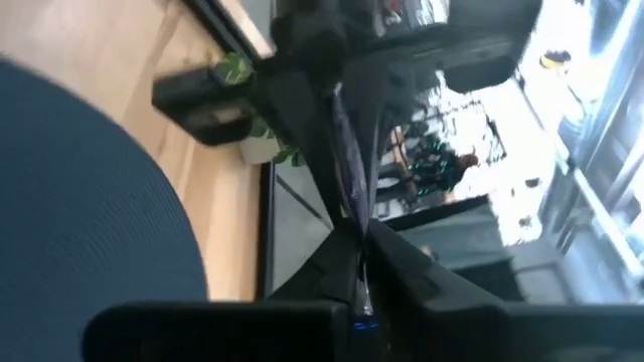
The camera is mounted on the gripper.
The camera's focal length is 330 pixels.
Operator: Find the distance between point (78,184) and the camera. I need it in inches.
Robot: 10.5in.
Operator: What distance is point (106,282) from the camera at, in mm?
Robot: 265mm.
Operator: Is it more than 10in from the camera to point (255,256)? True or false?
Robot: True.
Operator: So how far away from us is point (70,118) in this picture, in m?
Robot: 0.276m.
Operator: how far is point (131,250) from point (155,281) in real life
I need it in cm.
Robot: 3.7cm.
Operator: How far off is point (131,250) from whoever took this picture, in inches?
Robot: 11.6in.
